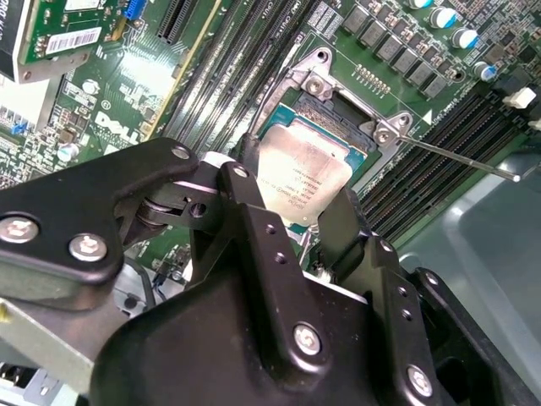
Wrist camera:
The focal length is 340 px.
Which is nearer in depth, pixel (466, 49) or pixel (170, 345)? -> pixel (170, 345)
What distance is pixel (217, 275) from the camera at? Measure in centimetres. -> 7.8
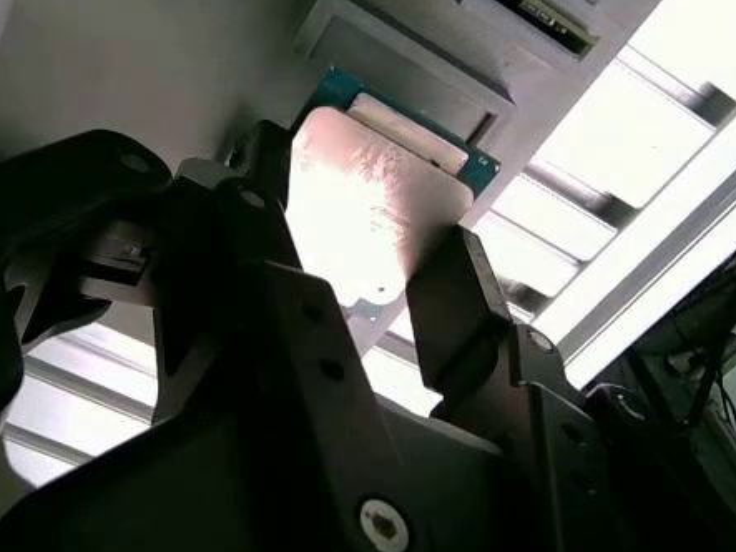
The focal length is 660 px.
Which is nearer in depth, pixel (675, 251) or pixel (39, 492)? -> pixel (39, 492)
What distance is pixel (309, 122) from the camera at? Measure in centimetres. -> 13.8
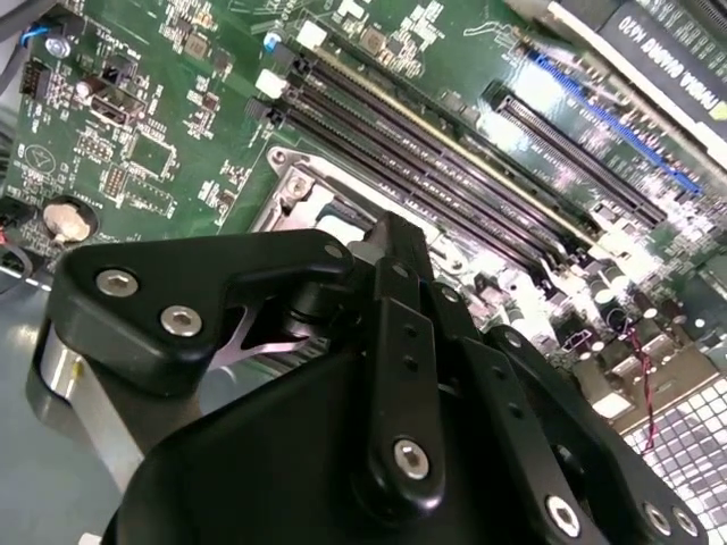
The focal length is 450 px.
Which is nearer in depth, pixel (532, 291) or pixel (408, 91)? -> pixel (408, 91)
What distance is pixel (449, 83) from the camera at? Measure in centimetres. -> 16.8
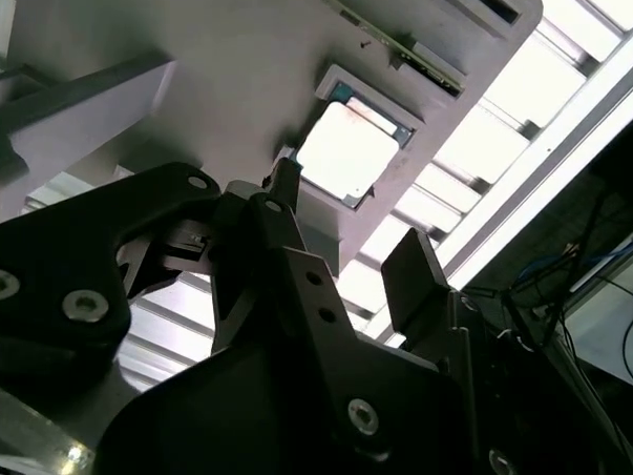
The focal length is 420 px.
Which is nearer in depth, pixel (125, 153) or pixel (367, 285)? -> pixel (125, 153)
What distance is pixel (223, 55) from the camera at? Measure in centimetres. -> 20.8
